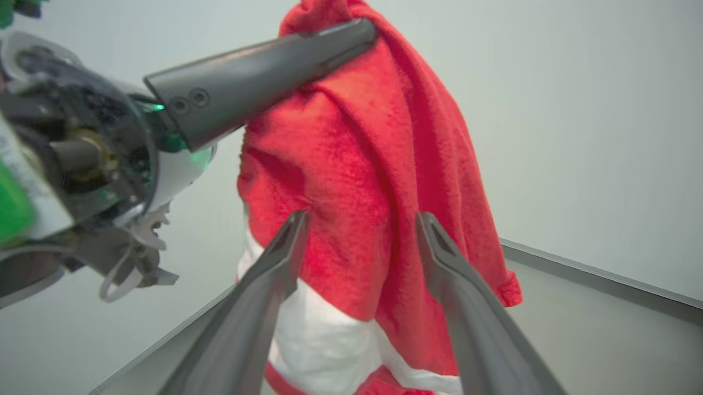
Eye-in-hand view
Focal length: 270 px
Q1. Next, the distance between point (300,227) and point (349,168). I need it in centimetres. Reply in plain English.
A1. The 3D distance between point (300,227) and point (349,168) comes to 2.8 centimetres.

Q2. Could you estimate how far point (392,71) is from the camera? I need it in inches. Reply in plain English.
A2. Point (392,71) lies at roughly 4.1 inches from the camera.

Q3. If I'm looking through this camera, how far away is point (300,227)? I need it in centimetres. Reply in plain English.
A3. From the viewpoint of this photo, point (300,227) is 9.8 centimetres away.

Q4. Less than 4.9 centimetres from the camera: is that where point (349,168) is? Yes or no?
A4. No.

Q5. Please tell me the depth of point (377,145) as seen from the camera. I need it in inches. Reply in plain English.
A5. From the viewpoint of this photo, point (377,145) is 3.8 inches away.

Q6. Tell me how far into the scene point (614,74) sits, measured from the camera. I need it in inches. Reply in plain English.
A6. In camera coordinates, point (614,74) has a depth of 17.5 inches.

